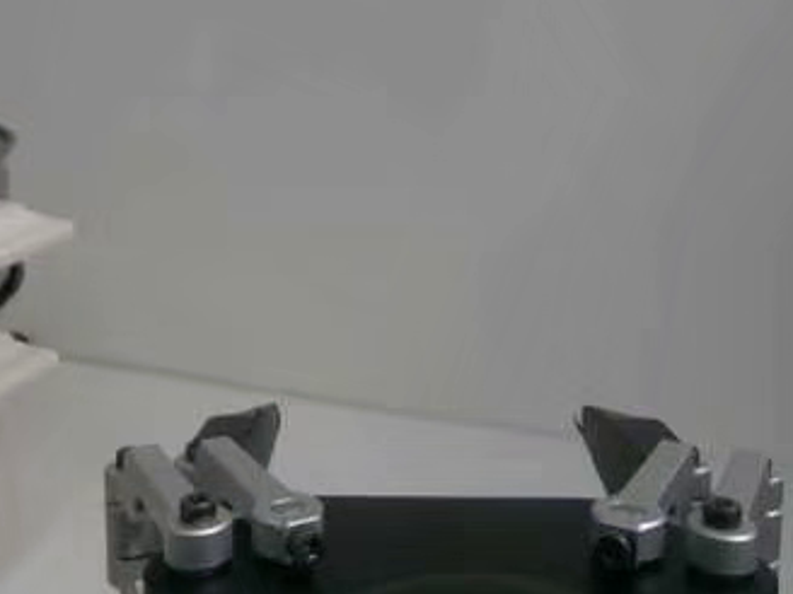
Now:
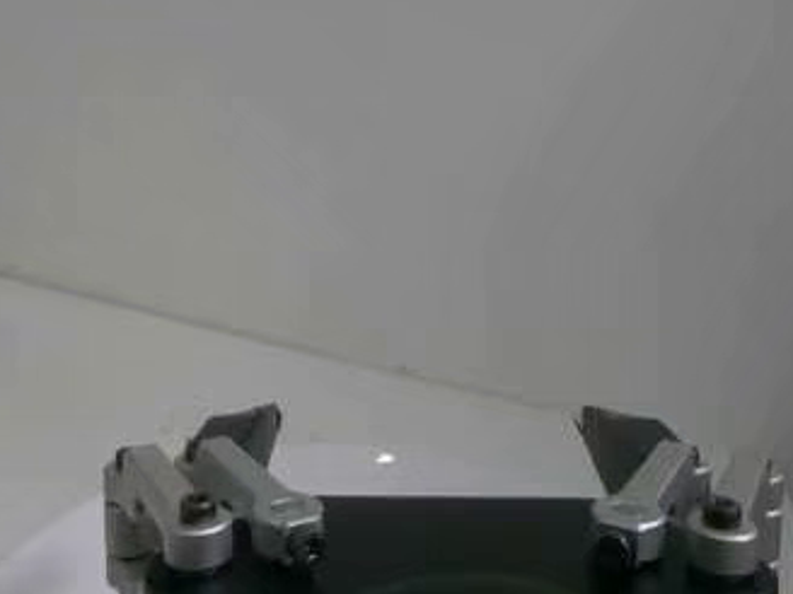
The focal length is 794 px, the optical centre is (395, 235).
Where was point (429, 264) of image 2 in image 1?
[514, 321]
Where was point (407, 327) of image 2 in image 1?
[499, 381]
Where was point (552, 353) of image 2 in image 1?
[639, 393]
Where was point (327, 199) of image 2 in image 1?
[413, 270]
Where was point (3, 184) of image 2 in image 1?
[116, 286]
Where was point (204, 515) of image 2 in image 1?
on the gripper
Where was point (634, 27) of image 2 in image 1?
[685, 85]
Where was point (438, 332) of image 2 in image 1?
[529, 382]
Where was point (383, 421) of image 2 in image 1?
[490, 475]
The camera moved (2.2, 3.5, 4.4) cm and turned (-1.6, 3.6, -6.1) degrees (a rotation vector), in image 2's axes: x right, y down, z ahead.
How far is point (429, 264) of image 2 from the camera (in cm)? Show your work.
Match in image 1: (514, 321)
Lens distortion: small
Without the rotation = (514, 321) rotated by (1.6, -3.6, 6.1) degrees = (455, 308)
Shift in y = 308 − 264 = 44 px
Pixels from centre = 308 − 235 = 73 px
Depth = (focal length × move down − pixels from centre × move ahead) / shift = (794 × 3.5 − 73 × 4.4) / 44 = (2779 − 321.2) / 44 = 2457.8 / 44 = 55.9 cm
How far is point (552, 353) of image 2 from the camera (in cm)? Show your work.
Match in image 1: (639, 393)
Lens distortion: small
Without the rotation = (639, 393) rotated by (1.6, -3.6, 6.1) degrees = (568, 390)
Shift in y = 390 − 353 = 37 px
Pixels from centre = 390 − 235 = 155 px
Depth = (focal length × move down − pixels from centre × move ahead) / shift = (794 × 3.5 − 155 × 4.4) / 37 = (2779 − 682) / 37 = 2097 / 37 = 56.7 cm
